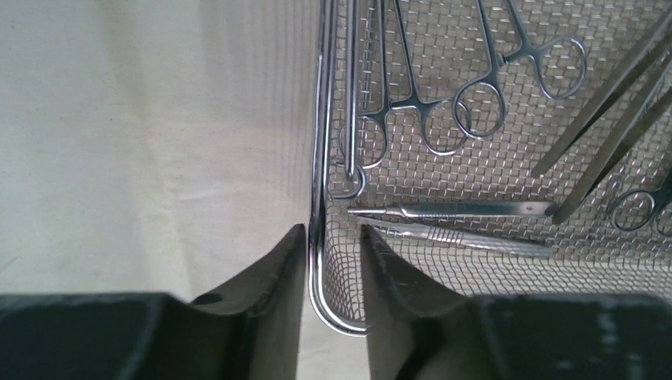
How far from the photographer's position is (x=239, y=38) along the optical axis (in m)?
0.175

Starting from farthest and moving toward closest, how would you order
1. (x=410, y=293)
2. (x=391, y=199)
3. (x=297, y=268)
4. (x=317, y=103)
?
(x=391, y=199), (x=317, y=103), (x=297, y=268), (x=410, y=293)

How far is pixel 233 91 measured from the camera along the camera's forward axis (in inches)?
7.25

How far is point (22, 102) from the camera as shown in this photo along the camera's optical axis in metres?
0.184

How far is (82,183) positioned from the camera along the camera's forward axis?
201 mm

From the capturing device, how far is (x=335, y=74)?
0.176 metres

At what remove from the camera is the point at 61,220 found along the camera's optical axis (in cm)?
21.0

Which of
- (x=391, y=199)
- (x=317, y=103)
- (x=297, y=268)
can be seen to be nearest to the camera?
(x=297, y=268)

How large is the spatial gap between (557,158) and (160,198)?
23.4 centimetres

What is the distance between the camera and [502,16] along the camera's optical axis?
173 millimetres

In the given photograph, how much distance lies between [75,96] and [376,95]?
0.161m

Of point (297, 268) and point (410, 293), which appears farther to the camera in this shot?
point (297, 268)

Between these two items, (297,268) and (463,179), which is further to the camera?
(463,179)

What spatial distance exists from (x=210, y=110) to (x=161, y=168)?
4.6 centimetres

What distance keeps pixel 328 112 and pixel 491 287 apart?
0.511 feet

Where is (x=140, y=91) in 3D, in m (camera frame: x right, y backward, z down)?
(-0.105, -0.184, -0.053)

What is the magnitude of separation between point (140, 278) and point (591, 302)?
25.0 cm

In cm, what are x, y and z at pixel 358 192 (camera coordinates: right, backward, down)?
(1.3, -20.2, 0.2)

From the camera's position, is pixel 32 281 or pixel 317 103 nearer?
pixel 317 103

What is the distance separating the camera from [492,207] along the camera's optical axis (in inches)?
8.19

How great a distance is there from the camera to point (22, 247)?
215 mm

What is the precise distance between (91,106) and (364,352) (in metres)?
0.235

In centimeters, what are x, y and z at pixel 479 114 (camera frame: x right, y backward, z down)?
(7.9, -18.9, -4.2)
